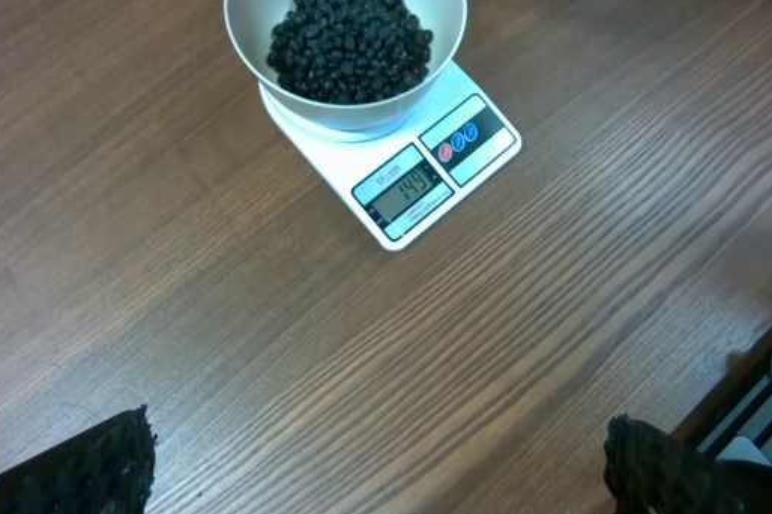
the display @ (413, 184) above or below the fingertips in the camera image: above
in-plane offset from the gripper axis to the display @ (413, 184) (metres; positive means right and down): (0.02, 0.04)
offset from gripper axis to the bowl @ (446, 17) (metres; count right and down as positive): (0.04, -0.08)
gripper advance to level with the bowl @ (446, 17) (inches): 13
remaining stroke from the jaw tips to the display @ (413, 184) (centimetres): 31
